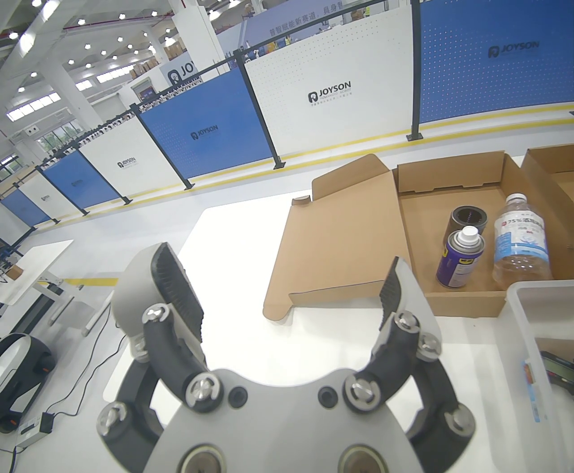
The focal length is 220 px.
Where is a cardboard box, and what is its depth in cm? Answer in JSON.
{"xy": [365, 214], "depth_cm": 43.7}
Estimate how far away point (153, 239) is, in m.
2.56
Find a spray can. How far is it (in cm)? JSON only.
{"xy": [465, 245], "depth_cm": 27.2}
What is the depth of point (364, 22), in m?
1.59
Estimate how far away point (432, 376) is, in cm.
7.4
